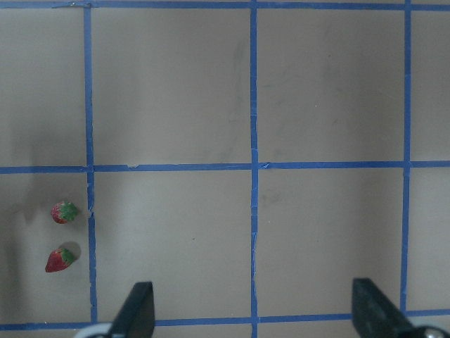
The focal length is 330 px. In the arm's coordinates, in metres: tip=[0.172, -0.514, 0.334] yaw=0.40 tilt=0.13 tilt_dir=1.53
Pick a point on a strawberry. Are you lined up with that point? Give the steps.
Strawberry: at (61, 257)
Where the gripper would land: (224, 211)
Gap right in the picture ≈ -0.237 m
Gap up in the picture ≈ -0.057 m
Picture right, in the arm's axes = (cos(yaw), sin(yaw)) = (cos(0.40), sin(0.40)) = (0.921, 0.389)
Picture up, in the arm's axes = (-sin(yaw), cos(yaw)) = (-0.389, 0.921)
Move = gap right × picture right + gap up × picture up = -0.237 × (0.921, 0.389) + (-0.057) × (-0.389, 0.921) = (-0.196, -0.145) m
New position = tip + move = (0.172, -0.514) + (-0.196, -0.145) = (-0.024, -0.659) m
Length of the move = √((-0.196)² + (-0.145)²) = 0.244 m
Lined up (within 0.02 m)? 0.244 ≥ 0.02, so no
